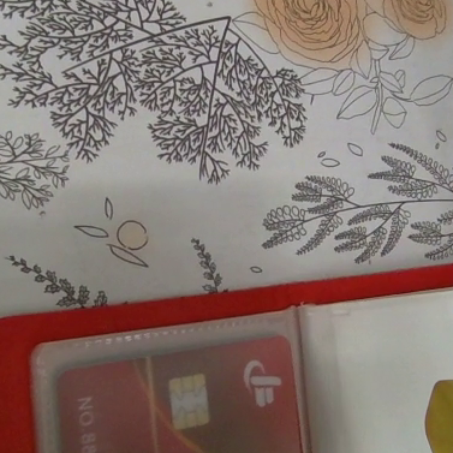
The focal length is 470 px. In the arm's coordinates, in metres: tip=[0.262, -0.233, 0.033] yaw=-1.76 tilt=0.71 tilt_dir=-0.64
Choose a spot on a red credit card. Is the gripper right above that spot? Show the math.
Red credit card: at (184, 437)
Spot straight below the gripper: (178, 401)
Error right in the picture ≈ 0.002 m
Error up in the picture ≈ -0.008 m
Picture right, in the arm's axes = (cos(yaw), sin(yaw)) = (cos(-1.76), sin(-1.76)) = (-0.188, -0.982)
Picture up, in the arm's axes = (-sin(yaw), cos(yaw)) = (0.982, -0.188)
Move = error right * picture right + error up * picture up = 0.002 * (-0.188, -0.982) + (-0.008) * (0.982, -0.188) = (-0.008, 0.000) m
Target = tip + move = (0.262, -0.233) + (-0.008, 0.000) = (0.254, -0.233) m
Length of the move = sqrt((-0.008)^2 + 0.000^2) = 0.008 m
Lined up (within 0.02 m)? 0.008 < 0.02, so yes
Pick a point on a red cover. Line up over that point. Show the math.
Red cover: at (5, 344)
Spot straight below the gripper: (178, 401)
Error right in the picture ≈ -0.036 m
Error up in the picture ≈ 0.012 m
Picture right, in the arm's axes = (cos(yaw), sin(yaw)) = (cos(-1.76), sin(-1.76)) = (-0.188, -0.982)
Picture up, in the arm's axes = (-sin(yaw), cos(yaw)) = (0.982, -0.188)
Move = error right * picture right + error up * picture up = -0.036 * (-0.188, -0.982) + 0.012 * (0.982, -0.188) = (0.019, 0.033) m
Target = tip + move = (0.262, -0.233) + (0.019, 0.033) = (0.281, -0.200) m
Length of the move = sqrt(0.019^2 + 0.033^2) = 0.038 m
Lined up before the move (within 0.02 m)? 0.038 >= 0.02, so no
